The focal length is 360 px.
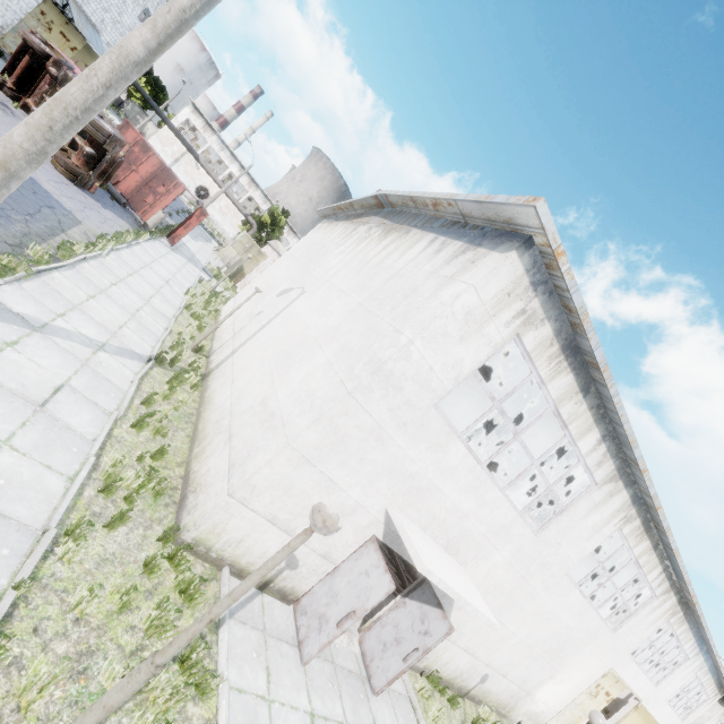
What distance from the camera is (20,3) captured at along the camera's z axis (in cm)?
1955

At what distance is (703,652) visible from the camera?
1716cm

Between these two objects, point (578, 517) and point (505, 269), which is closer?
point (505, 269)

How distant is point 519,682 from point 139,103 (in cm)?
9393

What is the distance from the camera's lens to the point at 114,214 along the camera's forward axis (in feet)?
56.7

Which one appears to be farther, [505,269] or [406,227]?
[406,227]

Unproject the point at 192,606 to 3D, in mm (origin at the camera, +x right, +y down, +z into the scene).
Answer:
(-2597, 3761, 5559)

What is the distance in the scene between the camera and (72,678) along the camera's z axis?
3795 millimetres

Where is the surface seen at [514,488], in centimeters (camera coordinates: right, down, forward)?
(1436, 1190, 3416)

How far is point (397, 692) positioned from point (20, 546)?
8.58 m

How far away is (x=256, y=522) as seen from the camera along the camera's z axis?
21.2ft

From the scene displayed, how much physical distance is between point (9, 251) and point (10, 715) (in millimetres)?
8928

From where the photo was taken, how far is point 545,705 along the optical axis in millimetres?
13641

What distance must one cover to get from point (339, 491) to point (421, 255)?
5.42 m

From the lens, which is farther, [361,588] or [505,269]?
[361,588]

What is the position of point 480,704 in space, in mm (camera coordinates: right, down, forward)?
(3888, 11255, 11906)

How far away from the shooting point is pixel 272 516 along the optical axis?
21.5 feet

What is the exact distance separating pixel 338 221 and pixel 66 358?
13119mm

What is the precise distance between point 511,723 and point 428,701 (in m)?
6.96

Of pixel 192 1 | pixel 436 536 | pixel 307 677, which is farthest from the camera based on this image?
pixel 436 536

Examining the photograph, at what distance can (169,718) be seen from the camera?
14.0 feet

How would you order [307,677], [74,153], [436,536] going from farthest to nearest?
[74,153] → [436,536] → [307,677]

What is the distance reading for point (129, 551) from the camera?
17.6 feet
